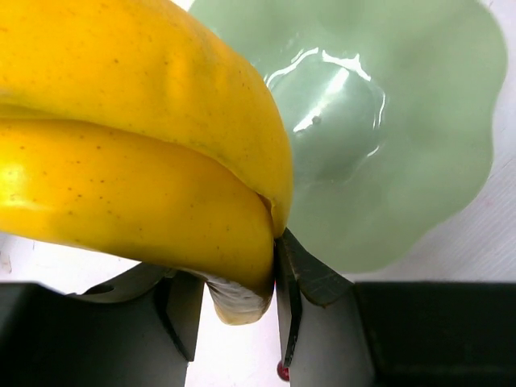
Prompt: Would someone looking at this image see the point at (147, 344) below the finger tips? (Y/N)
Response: Y

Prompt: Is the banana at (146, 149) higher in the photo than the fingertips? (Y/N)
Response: Y

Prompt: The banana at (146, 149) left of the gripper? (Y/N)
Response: Y

